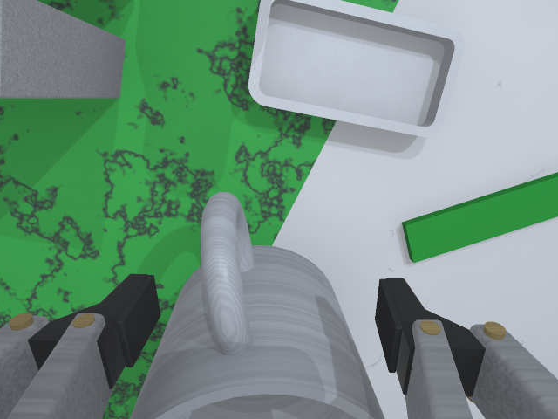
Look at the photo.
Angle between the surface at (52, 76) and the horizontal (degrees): 90
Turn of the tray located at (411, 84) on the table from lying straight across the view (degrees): 10
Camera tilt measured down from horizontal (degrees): 73
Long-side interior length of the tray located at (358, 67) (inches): 2.8
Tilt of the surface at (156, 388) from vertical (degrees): 0
